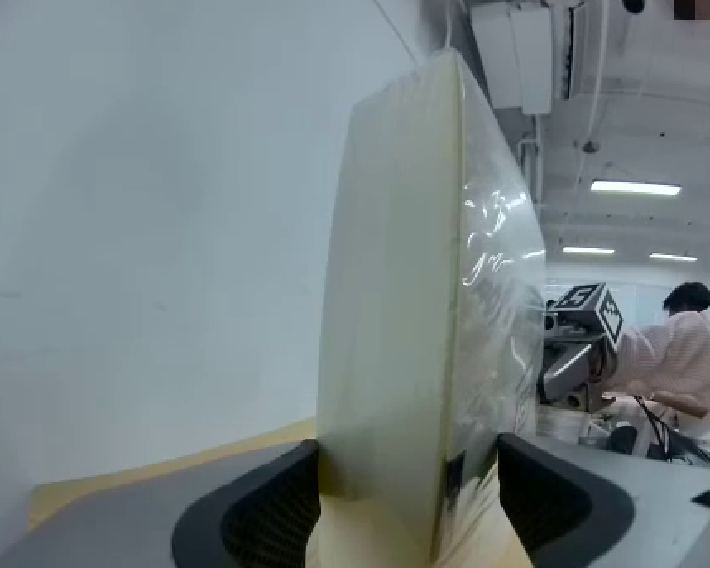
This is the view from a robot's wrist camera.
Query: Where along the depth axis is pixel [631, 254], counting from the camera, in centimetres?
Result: About 340.6cm
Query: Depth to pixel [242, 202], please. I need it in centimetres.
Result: About 45.6cm
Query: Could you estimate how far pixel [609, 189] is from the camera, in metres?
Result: About 2.007m
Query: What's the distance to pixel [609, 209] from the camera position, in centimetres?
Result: About 310.2cm
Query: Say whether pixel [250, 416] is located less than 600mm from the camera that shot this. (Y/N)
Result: Y
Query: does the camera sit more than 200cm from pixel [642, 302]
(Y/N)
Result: Y
